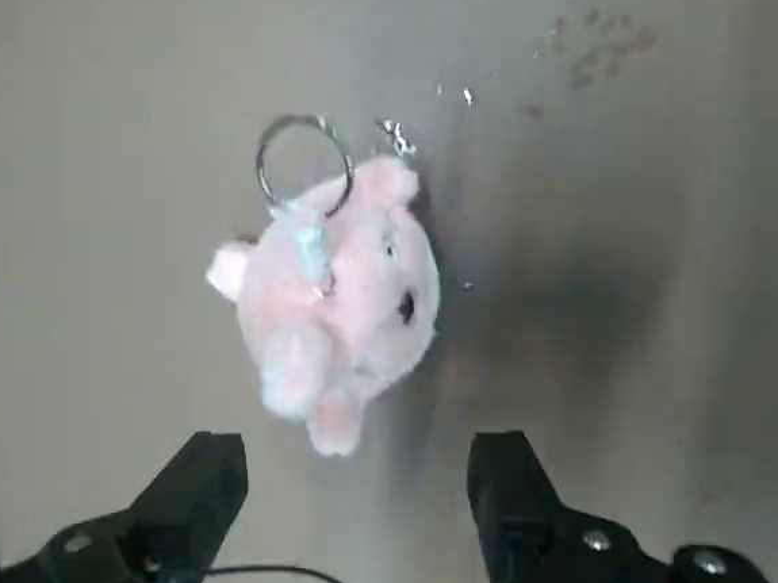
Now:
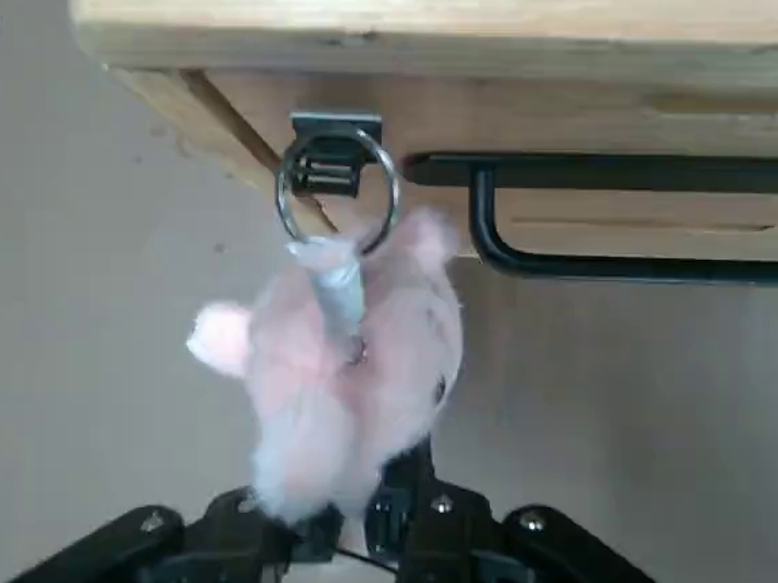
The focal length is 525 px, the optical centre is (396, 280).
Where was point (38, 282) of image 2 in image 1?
out of view
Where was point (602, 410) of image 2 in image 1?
out of view
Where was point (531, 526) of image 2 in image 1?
on the gripper
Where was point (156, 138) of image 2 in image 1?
out of view
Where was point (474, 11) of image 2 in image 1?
moved
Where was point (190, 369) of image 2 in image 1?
out of view
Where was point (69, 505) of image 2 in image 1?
[185, 83]
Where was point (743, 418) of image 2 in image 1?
out of view
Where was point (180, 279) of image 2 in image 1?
out of view
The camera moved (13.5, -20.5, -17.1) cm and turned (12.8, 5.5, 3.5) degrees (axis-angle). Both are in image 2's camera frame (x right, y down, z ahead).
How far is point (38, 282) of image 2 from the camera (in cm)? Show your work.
Same point in image 1: out of view, so can't triangulate
Depth by eye: about 41.7 cm
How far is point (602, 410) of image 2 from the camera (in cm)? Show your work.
Same point in image 1: out of view, so can't triangulate
Depth by eye: about 39.8 cm
